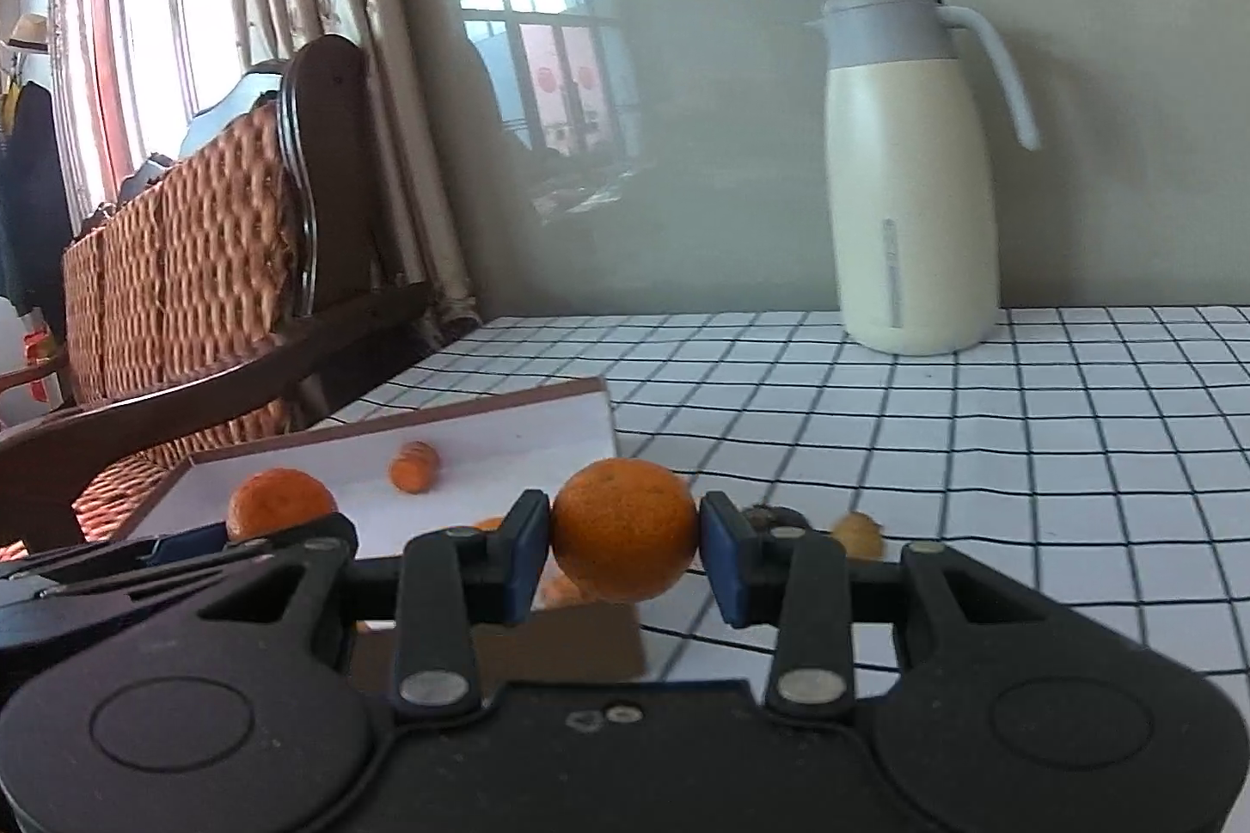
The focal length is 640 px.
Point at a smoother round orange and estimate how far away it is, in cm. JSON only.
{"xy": [624, 527], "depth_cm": 12.3}
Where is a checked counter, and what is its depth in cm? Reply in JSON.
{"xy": [1026, 457], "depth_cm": 29.8}
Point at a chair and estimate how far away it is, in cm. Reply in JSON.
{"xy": [210, 250], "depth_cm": 76.5}
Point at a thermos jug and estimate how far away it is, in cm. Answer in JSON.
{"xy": [912, 173], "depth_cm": 40.1}
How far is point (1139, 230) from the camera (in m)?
0.424
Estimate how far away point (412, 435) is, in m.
0.412
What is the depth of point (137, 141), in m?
1.470
